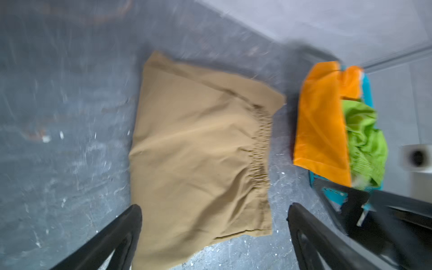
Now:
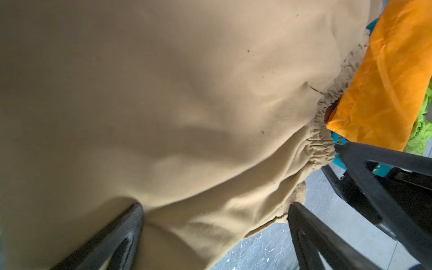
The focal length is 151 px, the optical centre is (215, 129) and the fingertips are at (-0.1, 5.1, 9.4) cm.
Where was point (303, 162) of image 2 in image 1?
[249, 188]
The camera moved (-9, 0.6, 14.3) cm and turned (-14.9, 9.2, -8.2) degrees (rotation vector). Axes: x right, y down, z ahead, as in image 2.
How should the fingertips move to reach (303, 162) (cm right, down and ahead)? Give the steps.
Same point in image 1: (249, 188)
Lens distortion: small
Corrected for the turn = (249, 188) rotated by (14.9, -9.2, 8.2) degrees = (217, 148)
Parallax in x = 217 - 303 = -86 px
Pixels from centre = 217 - 215 = 2 px
Depth = (focal length * move right - pixels from centre * move ahead) / parallax = (151 * (-9) - 2 * 14.3) / (-86) = (-1359 - 28.6) / (-86) = -1387.6 / (-86) = 16.1 cm
Right of the camera: about 9.4 cm
Down from the camera: about 3.4 cm
Offset = (right, down, depth) - fingertips = (9.4, 3.4, 16.1) - (-0.1, 5.1, 9.4) = (9.5, -1.7, 6.7) cm
Between the fingers? no
